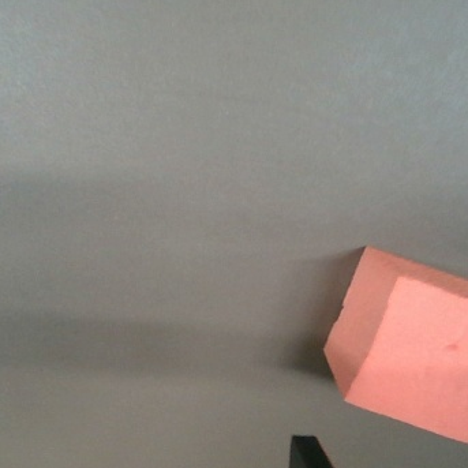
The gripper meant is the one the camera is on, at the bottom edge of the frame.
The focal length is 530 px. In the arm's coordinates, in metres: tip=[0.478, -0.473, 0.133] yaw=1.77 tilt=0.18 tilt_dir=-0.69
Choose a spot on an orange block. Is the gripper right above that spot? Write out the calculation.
Orange block: pixel (425, 341)
Spot straight below the gripper: (183, 325)
Gap right in the image ≈ 0.110 m
Gap up in the image ≈ 0.015 m (as if seen from straight overhead; perspective puts the point's pixel below the landing spot)
Image right, in the arm's axes = (cos(yaw), sin(yaw)) = (cos(1.77), sin(1.77)) = (-0.198, 0.980)
Image up, in the arm's axes = (-sin(yaw), cos(yaw)) = (-0.980, -0.198)
Move = gap right × image right + gap up × image up = 0.110 × (-0.198, 0.980) + 0.015 × (-0.980, -0.198) = (-0.036, 0.105) m
New position = tip + move = (0.478, -0.473) + (-0.036, 0.105) = (0.442, -0.368) m
Distance to move = √((-0.036)² + 0.105²) = 0.111 m
Lined up (within 0.02 m)? 0.111 ≥ 0.02, so no
